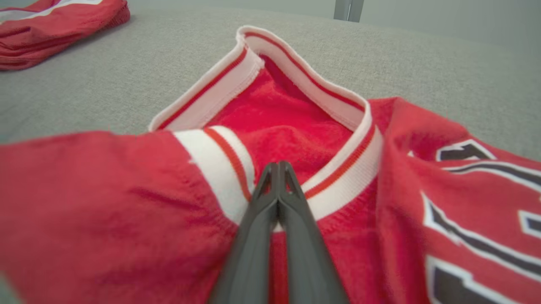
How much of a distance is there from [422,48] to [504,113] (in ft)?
0.37

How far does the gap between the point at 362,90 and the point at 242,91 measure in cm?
10.0

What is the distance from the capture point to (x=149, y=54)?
0.23 metres

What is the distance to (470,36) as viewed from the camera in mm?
465

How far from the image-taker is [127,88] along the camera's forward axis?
19.0cm

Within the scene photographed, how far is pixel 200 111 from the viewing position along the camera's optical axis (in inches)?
5.22

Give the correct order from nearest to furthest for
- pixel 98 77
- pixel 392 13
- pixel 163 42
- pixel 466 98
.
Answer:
pixel 466 98
pixel 98 77
pixel 163 42
pixel 392 13

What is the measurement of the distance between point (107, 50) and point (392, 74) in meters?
0.32

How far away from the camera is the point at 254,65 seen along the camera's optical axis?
12.9cm

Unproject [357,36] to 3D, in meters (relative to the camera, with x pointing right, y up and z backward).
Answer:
(0.105, 0.138, -0.246)

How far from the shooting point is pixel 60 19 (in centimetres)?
25.4

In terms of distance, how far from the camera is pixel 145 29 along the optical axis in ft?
0.94

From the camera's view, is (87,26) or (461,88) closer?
(461,88)

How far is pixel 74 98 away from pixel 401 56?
322 mm

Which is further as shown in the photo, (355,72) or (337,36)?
(337,36)

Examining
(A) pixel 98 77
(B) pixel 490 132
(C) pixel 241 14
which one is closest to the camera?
(B) pixel 490 132

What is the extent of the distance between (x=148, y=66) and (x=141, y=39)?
85 millimetres

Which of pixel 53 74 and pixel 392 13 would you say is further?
pixel 392 13

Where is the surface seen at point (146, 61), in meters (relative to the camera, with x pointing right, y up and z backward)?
(-0.133, 0.097, -0.220)

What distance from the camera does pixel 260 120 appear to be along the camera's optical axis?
0.14 m

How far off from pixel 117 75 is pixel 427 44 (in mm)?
339

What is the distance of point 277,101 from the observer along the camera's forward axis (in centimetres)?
13.9

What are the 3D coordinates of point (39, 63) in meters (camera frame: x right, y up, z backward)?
(-0.295, 0.113, -0.248)
